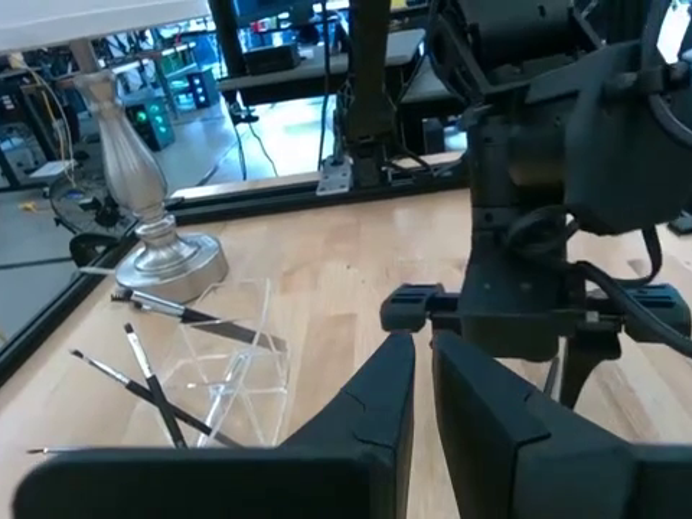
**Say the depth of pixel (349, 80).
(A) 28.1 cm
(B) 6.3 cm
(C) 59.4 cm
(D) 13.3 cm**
C

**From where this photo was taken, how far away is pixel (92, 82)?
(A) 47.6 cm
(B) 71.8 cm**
A

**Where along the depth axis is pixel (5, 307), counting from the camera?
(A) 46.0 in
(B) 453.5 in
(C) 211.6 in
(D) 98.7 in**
D

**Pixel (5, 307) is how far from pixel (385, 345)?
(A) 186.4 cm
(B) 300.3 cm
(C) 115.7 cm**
B

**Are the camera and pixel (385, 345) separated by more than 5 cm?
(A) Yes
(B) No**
A

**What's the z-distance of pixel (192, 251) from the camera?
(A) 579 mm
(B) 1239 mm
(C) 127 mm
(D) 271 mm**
A

